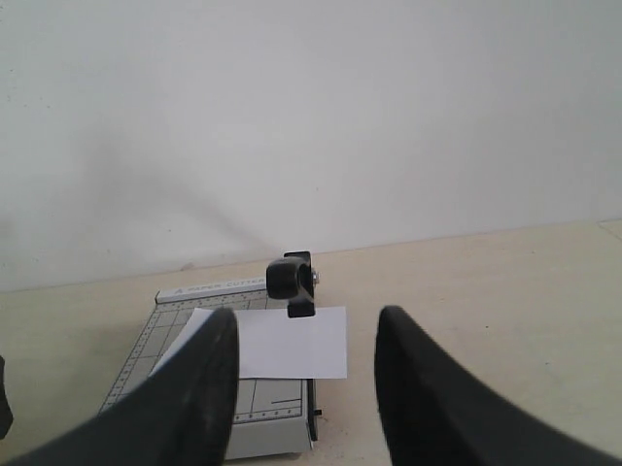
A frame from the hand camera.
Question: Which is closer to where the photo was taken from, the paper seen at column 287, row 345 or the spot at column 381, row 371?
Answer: spot at column 381, row 371

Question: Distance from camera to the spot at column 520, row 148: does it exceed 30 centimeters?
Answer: Yes

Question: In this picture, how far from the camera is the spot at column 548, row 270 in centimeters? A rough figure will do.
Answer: 59

